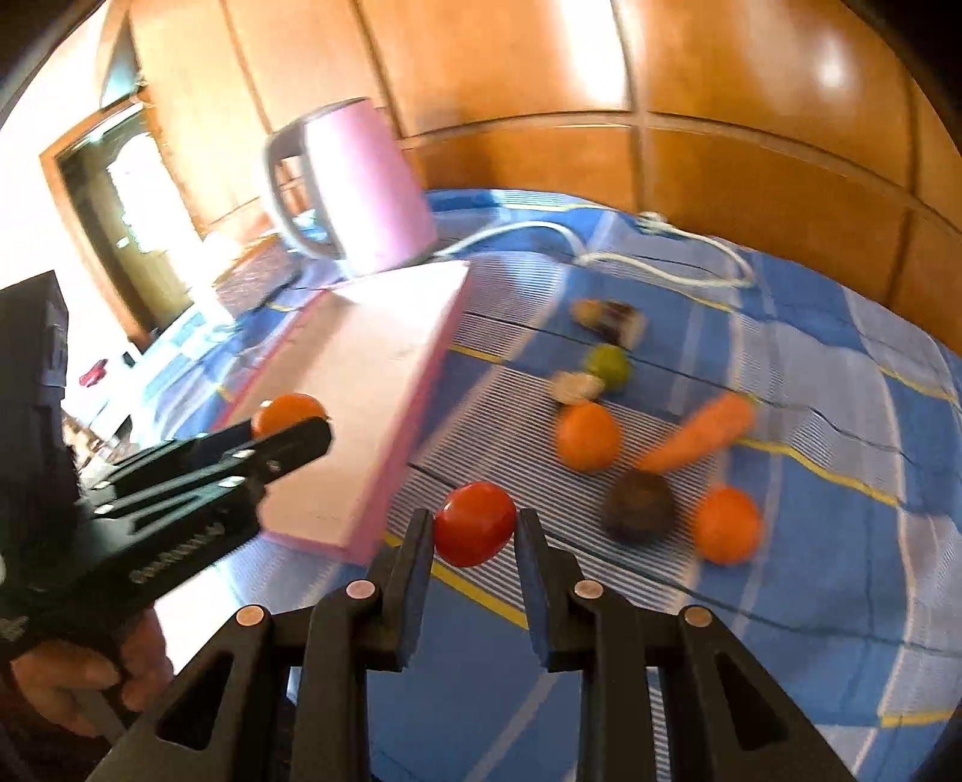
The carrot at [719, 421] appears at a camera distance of 179 millimeters.
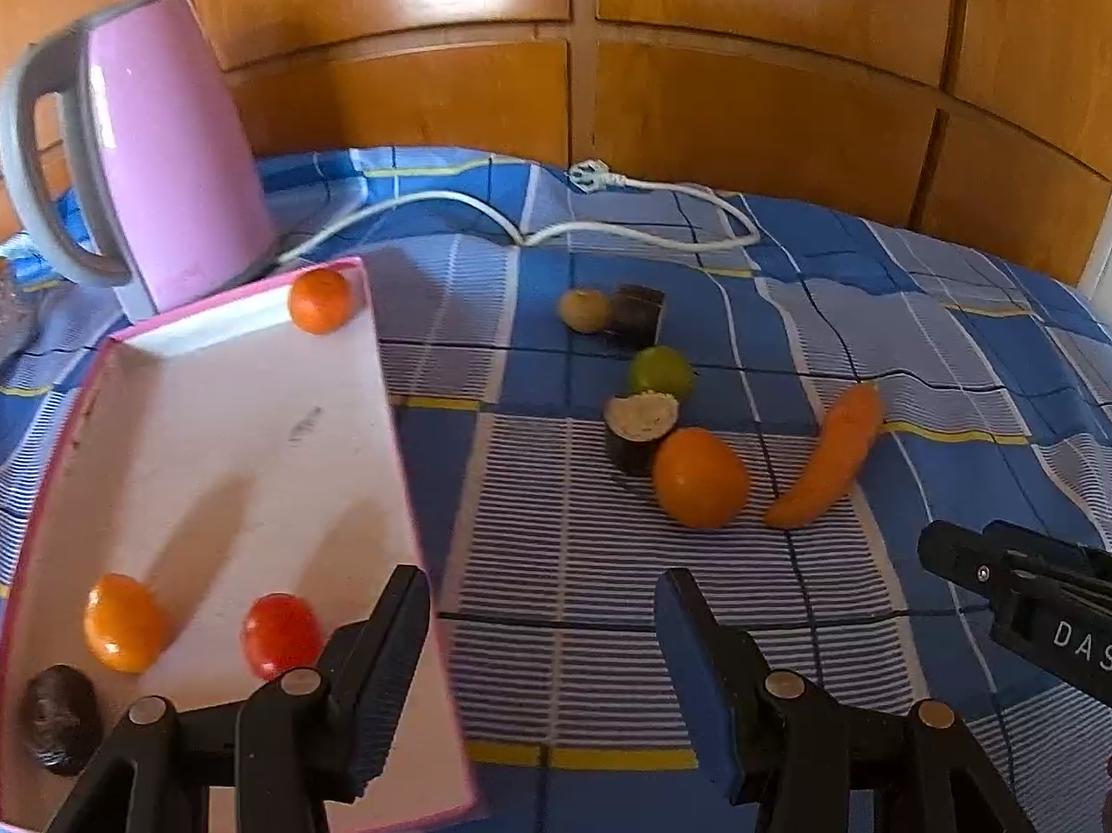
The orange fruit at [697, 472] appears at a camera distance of 190 millimeters.
